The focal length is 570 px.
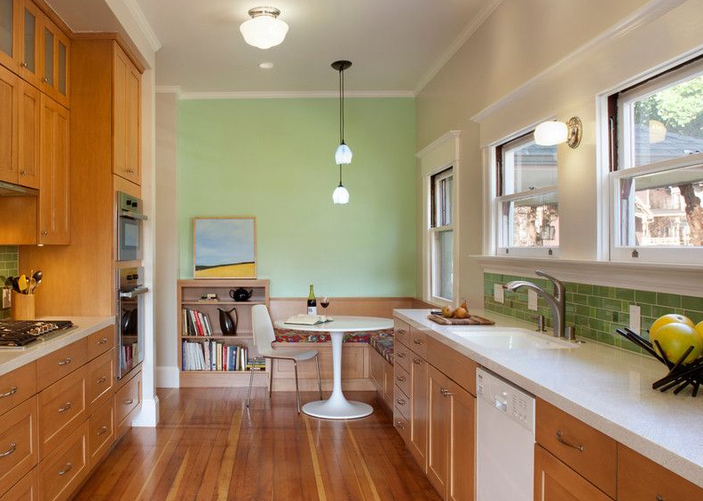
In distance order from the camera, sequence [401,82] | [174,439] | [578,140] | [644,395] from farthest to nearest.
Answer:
[401,82], [174,439], [578,140], [644,395]

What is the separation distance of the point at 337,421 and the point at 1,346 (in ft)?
8.30

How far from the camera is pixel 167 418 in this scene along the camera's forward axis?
4419 millimetres

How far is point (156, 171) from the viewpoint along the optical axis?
18.4 feet

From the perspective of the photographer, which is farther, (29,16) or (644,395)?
(29,16)

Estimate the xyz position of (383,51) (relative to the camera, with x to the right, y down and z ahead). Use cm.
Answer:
(26, -162, 460)

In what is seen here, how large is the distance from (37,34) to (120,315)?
5.60ft

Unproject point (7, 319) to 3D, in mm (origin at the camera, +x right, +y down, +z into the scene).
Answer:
(-1970, 397, 3253)

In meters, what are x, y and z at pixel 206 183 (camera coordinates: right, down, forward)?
(-1.46, -0.68, 5.69)

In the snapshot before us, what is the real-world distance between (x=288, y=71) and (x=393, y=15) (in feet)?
4.78

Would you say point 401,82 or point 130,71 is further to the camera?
point 401,82

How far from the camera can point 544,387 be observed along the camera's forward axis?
1709 millimetres

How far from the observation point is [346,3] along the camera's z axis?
145 inches

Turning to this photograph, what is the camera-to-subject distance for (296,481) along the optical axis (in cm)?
320

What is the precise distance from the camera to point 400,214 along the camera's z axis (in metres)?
5.81

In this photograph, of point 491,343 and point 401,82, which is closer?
point 491,343

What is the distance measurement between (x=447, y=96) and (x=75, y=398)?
11.4 ft

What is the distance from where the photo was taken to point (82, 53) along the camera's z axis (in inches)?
142

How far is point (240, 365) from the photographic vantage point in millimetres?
5451

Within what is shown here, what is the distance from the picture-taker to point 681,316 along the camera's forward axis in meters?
1.77

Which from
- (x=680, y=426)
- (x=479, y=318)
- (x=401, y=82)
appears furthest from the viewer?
(x=401, y=82)

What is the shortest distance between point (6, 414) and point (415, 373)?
2.06m

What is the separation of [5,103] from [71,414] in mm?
1570
